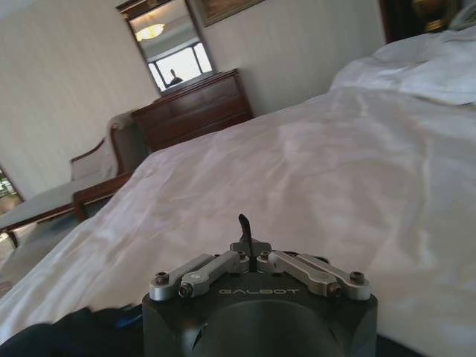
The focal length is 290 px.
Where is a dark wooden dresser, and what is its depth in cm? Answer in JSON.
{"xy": [213, 104], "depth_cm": 291.7}
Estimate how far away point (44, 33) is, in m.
3.17
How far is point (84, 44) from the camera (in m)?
3.20
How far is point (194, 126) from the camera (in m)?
3.00
